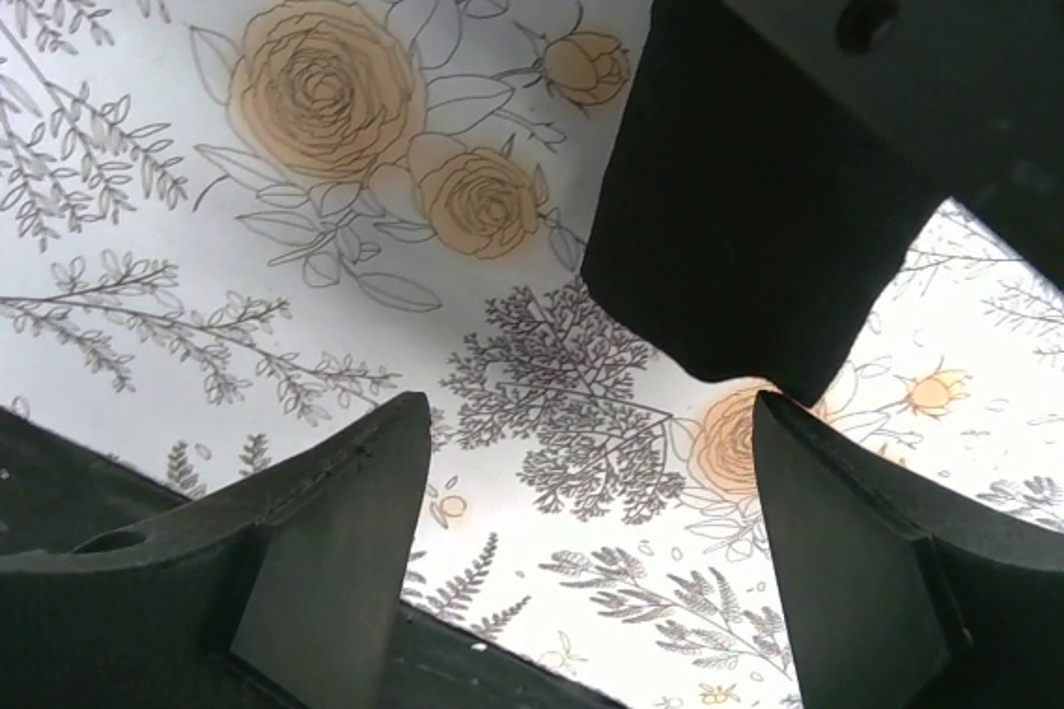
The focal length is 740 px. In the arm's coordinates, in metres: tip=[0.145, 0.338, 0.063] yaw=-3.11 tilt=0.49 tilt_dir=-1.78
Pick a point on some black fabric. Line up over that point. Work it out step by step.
Black fabric: at (756, 222)
Going straight down, the gripper lands at: (571, 322)
Offset right in the image ≈ 0.028 m
Offset up in the image ≈ 0.041 m
Image right, in the arm's axes = (cos(yaw), sin(yaw)) = (cos(-3.11), sin(-3.11)) = (-1.000, -0.032)
Image up, in the arm's axes = (-sin(yaw), cos(yaw)) = (0.032, -1.000)
Move = offset right × image right + offset up × image up = 0.028 × (-1.000, -0.032) + 0.041 × (0.032, -1.000) = (-0.027, -0.042) m
New position = tip + move = (0.145, 0.338) + (-0.027, -0.042) = (0.118, 0.296) m
Distance to move = √((-0.027)² + (-0.042)²) = 0.050 m
Lined up to begin with (within 0.02 m)? 0.050 ≥ 0.02, so no
